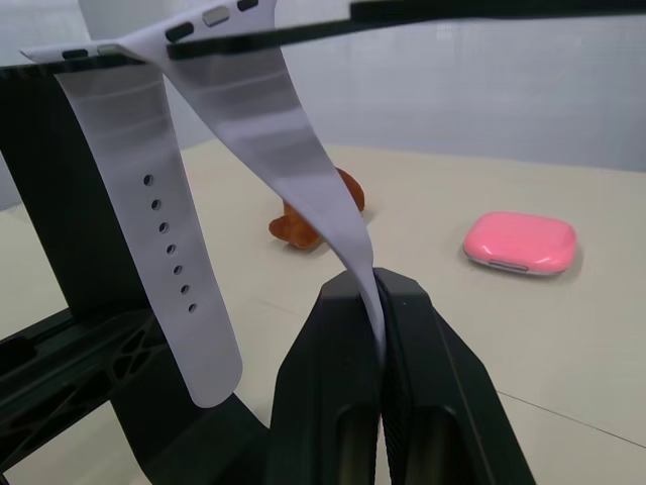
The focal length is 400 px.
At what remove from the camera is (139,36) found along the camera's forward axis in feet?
0.199

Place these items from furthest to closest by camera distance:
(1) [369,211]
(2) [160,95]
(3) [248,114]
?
1. (1) [369,211]
2. (2) [160,95]
3. (3) [248,114]

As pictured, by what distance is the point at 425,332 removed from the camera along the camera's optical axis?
0.066 m

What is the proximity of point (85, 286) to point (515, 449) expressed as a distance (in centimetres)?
11.7

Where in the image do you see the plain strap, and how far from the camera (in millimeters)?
(302, 162), 65 millimeters

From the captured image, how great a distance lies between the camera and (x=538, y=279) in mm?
293

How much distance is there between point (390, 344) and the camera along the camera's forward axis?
66 mm

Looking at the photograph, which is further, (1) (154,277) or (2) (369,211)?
(2) (369,211)

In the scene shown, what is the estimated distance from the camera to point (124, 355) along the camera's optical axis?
0.122 metres

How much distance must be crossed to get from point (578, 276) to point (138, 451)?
0.298 m

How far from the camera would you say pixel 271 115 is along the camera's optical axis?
2.52 inches

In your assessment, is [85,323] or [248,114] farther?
[85,323]

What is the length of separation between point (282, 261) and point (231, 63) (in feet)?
0.973

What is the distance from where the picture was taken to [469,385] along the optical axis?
0.199 feet

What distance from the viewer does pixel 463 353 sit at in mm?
64

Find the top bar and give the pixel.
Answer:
(483,9)

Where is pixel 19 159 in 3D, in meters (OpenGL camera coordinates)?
(-0.074, 0.020, -0.095)

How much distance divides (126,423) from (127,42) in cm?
13.2

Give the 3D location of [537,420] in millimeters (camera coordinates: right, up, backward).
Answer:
(104, -88, -193)
